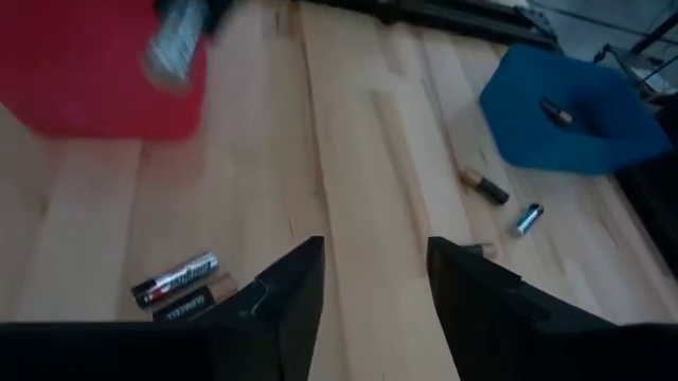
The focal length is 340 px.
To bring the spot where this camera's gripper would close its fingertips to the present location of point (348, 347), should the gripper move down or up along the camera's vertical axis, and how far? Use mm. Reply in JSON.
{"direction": "down", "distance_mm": 86}

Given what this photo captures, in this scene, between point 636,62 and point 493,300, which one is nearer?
point 493,300

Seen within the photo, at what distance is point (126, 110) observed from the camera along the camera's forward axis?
22.7 centimetres

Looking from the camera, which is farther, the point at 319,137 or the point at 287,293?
the point at 319,137

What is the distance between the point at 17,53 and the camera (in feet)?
0.59

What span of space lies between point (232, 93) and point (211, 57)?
47 millimetres

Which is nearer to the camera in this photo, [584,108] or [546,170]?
[546,170]

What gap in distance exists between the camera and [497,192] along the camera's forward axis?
33.2 centimetres

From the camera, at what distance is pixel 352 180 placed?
0.30 m

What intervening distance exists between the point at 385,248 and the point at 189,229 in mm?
148

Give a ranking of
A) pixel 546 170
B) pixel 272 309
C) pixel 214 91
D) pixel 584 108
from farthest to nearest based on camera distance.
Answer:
pixel 584 108
pixel 546 170
pixel 214 91
pixel 272 309

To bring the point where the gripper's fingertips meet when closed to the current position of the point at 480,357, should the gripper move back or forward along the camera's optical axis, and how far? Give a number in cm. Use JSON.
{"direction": "back", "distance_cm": 3.6}

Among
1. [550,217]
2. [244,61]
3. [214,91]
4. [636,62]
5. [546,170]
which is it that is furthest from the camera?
[636,62]

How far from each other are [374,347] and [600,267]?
264 millimetres

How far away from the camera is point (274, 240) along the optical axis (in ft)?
0.82

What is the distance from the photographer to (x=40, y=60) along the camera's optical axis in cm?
18.4

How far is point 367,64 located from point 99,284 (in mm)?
321

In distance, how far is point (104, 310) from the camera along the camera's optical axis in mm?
198

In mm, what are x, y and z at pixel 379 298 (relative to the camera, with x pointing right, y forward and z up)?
(28, 255, -79)

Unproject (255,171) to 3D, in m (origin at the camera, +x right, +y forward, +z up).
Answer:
(-0.069, 0.274, 0.017)

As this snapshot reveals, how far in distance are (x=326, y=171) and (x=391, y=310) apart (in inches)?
4.87

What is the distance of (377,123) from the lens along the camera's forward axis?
13.54 inches

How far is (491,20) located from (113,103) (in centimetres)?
49.0

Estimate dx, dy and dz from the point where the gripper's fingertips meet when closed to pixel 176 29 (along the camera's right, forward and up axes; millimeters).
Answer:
(-68, 9, 75)

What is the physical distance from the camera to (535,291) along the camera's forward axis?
0.07 m

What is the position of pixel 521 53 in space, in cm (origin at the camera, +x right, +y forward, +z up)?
(20.2, 38.2, 15.7)

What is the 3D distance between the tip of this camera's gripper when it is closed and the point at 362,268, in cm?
15.8
